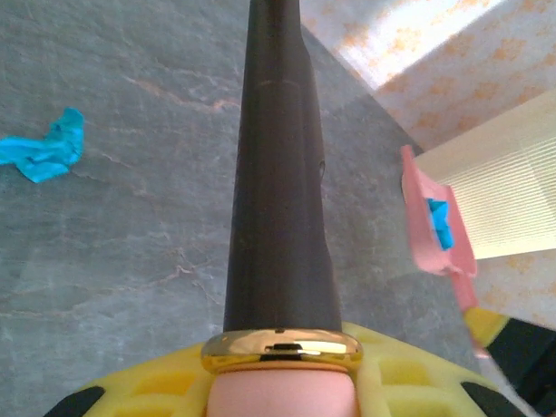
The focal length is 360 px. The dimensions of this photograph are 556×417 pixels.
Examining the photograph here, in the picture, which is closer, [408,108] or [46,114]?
[46,114]

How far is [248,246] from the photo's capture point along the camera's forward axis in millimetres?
69

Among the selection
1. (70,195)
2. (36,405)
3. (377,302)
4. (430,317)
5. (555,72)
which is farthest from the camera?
(555,72)

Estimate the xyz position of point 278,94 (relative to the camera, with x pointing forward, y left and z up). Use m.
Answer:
(0.086, 0.000, 0.027)

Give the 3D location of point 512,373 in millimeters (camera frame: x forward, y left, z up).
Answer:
(290, -193, -136)

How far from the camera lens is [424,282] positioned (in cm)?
60.5

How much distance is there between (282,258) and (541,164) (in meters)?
0.585

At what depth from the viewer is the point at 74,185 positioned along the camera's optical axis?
0.242m

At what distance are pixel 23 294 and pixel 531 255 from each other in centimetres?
87.9

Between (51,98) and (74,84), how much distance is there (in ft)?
0.077

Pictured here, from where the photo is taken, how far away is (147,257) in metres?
0.263

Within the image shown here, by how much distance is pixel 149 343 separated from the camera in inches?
9.62

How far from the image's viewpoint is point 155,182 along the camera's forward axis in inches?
11.35

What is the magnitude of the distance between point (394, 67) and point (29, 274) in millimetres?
684

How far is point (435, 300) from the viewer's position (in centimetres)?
61.6

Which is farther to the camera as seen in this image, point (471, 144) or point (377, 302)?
point (471, 144)

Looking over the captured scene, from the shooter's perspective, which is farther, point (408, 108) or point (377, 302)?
point (408, 108)

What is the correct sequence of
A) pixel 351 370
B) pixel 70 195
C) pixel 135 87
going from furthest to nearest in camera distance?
1. pixel 135 87
2. pixel 70 195
3. pixel 351 370

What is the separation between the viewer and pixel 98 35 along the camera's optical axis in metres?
0.293

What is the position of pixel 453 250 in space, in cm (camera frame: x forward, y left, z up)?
(40.2, -19.8, -4.8)

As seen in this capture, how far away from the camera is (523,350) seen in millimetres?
291

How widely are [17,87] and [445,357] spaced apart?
64.7cm

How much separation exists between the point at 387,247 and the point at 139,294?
0.400 metres
